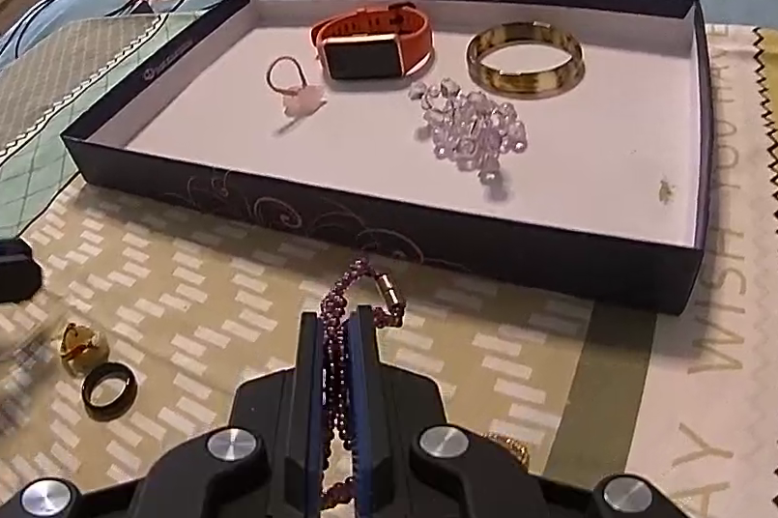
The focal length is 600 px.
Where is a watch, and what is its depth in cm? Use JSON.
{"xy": [366, 44], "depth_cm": 30.7}
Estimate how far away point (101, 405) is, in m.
0.19
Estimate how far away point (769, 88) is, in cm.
23.9
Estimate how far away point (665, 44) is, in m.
0.28
